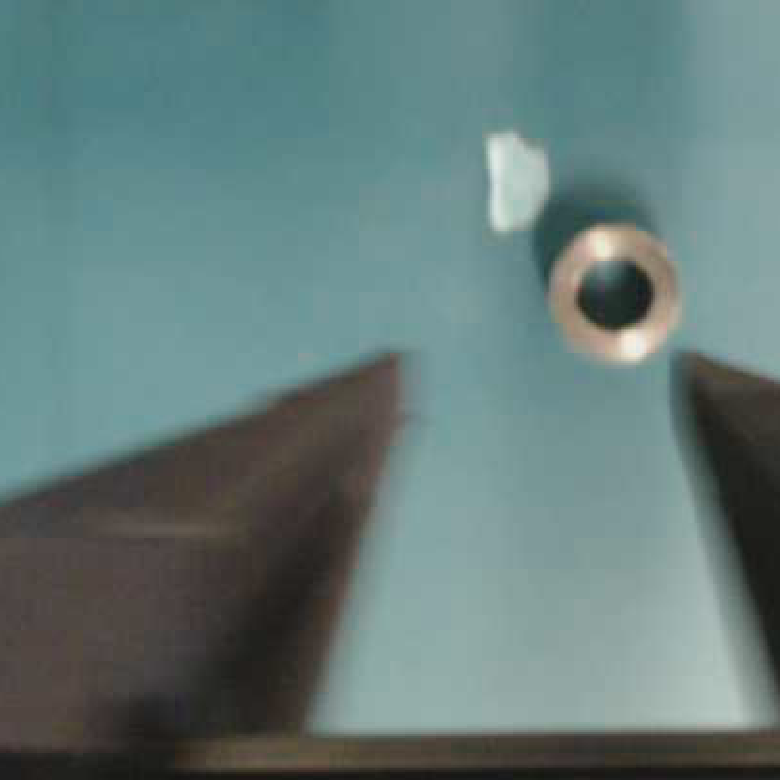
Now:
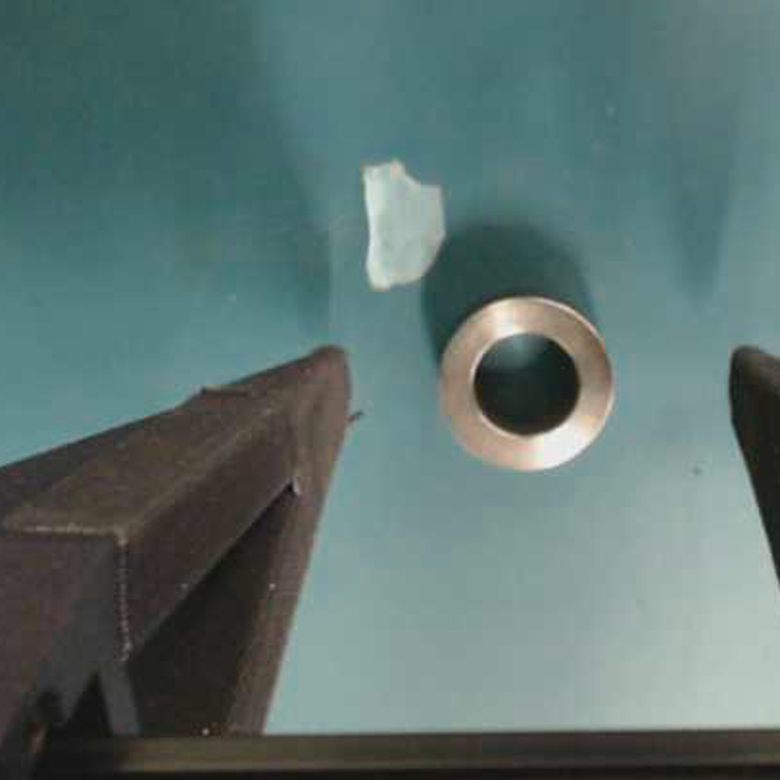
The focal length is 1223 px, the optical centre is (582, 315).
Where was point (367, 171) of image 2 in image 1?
[488, 142]
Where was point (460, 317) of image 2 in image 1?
[562, 244]
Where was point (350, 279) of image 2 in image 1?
[477, 222]
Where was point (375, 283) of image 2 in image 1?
[496, 223]
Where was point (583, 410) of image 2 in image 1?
[656, 315]
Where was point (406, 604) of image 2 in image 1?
[524, 471]
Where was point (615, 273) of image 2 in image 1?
[677, 210]
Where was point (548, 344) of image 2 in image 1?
[630, 263]
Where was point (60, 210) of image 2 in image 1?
[263, 174]
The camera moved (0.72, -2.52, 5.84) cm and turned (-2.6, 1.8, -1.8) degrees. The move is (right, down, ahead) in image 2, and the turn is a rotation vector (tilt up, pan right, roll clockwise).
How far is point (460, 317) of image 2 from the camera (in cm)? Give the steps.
Same point in image 1: (562, 244)
Lens distortion: small
Corrected for the turn = (562, 244) rotated by (2.6, -1.8, 1.8) degrees = (527, 187)
Parallax in y = 187 - 317 = -130 px
Pixels from centre = 187 - 315 = -128 px
Depth = (focal length * move down - pixels from centre * move ahead) / parallax = (1223 * (-2.52) - (-128) * 5.84) / (-130) = (-3081.96 - (-747.52)) / (-130) = -2334.44 / (-130) = 18.0 cm
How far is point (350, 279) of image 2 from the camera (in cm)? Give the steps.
Same point in image 1: (477, 222)
Lens distortion: small
Corrected for the turn = (477, 222) rotated by (2.6, -1.8, 1.8) degrees = (441, 162)
Parallax in y = 162 - 279 = -117 px
Pixels from centre = 162 - 315 = -153 px
Depth = (focal length * move down - pixels from centre * move ahead) / parallax = (1223 * (-2.52) - (-153) * 5.84) / (-117) = (-3081.96 - (-893.52)) / (-117) = -2188.44 / (-117) = 18.7 cm
